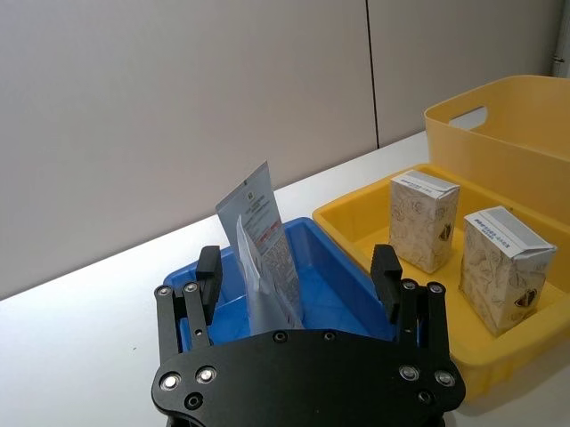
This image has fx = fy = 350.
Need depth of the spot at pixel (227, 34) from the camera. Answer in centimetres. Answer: Approximately 47.9 cm.
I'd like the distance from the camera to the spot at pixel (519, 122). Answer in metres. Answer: Approximately 0.532 m.
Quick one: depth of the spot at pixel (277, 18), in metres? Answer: Approximately 0.497 m.
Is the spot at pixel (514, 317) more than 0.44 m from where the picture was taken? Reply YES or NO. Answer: NO.
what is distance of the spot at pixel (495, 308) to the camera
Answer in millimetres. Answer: Approximately 291 mm.
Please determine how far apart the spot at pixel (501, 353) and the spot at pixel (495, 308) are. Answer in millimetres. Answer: Approximately 69 mm.
